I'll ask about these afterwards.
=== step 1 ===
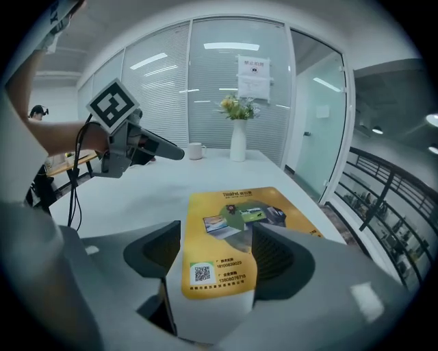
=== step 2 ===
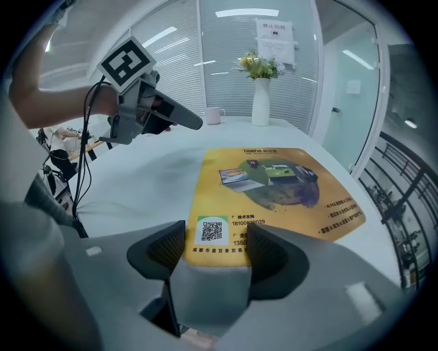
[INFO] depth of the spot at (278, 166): 8 inches
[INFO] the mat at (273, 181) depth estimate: 6 inches
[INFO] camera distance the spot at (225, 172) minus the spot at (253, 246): 5 inches
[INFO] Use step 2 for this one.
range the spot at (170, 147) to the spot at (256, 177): 11 inches
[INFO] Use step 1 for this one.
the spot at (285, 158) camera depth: 41 inches
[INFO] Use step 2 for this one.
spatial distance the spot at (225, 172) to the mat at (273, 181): 3 inches
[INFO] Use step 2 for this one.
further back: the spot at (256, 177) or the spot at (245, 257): the spot at (256, 177)
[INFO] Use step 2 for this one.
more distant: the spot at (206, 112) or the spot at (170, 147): the spot at (206, 112)
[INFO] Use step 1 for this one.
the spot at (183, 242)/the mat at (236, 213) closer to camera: the spot at (183, 242)
